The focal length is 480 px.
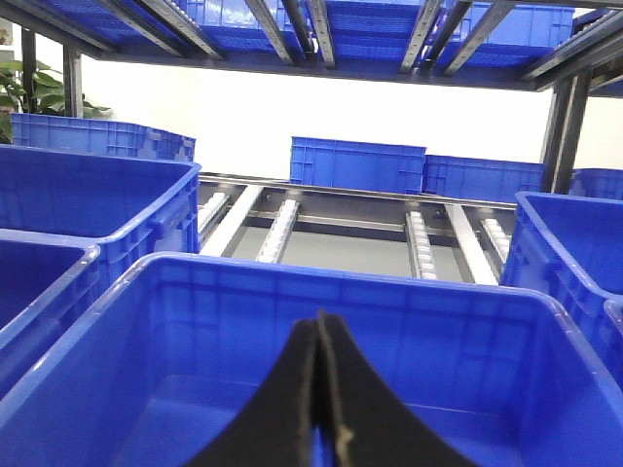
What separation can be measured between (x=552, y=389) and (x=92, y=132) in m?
1.49

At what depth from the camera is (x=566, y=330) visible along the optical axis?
0.42 m

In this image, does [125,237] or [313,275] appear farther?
[125,237]

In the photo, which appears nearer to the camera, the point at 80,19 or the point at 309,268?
the point at 309,268

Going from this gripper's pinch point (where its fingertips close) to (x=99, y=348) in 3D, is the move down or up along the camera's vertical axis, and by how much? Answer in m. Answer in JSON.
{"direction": "down", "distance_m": 0.075}

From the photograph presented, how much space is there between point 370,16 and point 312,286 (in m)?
1.13

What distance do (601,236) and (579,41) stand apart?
0.86m

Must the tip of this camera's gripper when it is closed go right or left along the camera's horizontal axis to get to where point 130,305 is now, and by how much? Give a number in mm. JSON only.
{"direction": "left", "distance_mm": 178}

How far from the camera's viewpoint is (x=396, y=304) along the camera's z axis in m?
0.49

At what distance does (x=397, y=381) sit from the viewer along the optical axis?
529mm

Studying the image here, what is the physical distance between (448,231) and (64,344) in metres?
0.88

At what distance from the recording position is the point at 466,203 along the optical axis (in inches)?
43.75

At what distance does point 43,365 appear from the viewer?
0.35 metres

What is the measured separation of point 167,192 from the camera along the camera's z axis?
0.67m

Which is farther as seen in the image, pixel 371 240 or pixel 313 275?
pixel 371 240

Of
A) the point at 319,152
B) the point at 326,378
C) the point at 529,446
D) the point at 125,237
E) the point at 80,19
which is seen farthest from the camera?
the point at 80,19

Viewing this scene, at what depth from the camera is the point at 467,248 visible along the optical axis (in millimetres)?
917

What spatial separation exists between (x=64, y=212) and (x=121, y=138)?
712 millimetres

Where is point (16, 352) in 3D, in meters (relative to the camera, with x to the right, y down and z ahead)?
(-0.240, 0.104, 0.386)

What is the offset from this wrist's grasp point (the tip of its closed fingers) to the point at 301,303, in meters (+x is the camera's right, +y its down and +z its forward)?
(-0.015, 0.052, 0.386)

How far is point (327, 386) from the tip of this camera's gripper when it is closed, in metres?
0.03

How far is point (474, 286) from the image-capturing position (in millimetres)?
485

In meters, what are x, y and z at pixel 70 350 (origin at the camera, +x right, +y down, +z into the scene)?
(-0.188, 0.098, 0.370)

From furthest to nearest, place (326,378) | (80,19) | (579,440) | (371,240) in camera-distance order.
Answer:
1. (80,19)
2. (371,240)
3. (579,440)
4. (326,378)

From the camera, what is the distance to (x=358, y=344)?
51.5 centimetres

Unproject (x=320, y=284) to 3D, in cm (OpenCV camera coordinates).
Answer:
(0.6, 6.3, 49.2)

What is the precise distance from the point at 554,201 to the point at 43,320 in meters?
0.71
